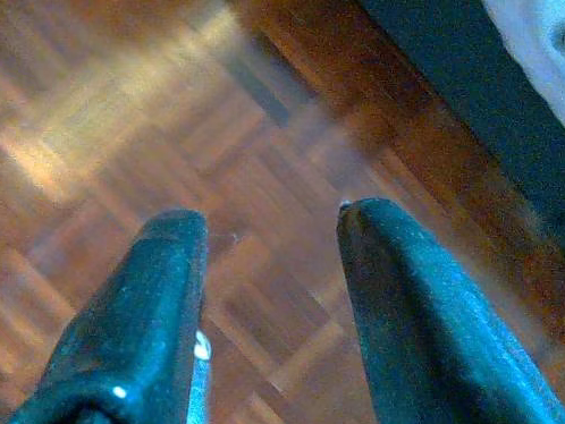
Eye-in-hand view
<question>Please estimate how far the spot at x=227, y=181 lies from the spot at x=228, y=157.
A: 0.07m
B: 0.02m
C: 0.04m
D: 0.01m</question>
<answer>C</answer>
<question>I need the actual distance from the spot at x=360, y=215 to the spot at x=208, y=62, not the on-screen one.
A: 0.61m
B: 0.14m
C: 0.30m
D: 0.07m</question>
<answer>A</answer>
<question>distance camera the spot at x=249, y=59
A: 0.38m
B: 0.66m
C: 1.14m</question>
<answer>B</answer>
